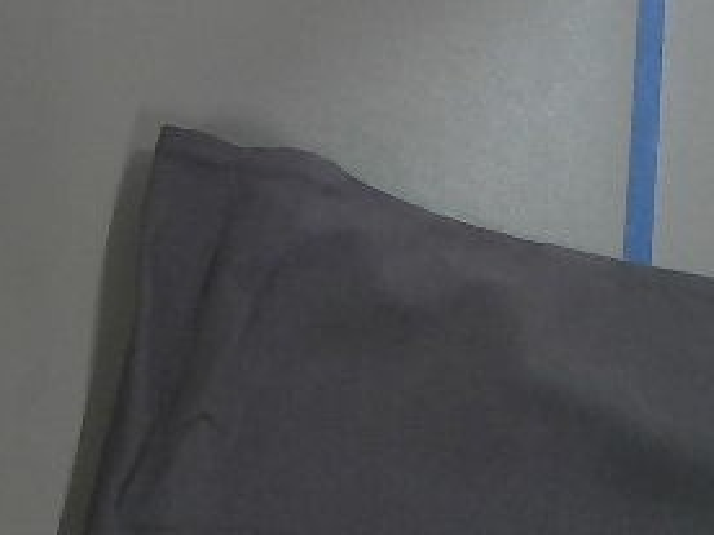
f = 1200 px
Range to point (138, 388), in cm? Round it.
33 cm
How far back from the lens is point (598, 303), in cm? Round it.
38 cm
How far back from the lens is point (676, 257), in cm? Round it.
39 cm
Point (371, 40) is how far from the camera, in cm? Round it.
37 cm
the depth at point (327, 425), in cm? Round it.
34 cm
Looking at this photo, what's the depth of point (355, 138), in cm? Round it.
37 cm
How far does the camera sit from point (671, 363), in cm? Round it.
38 cm
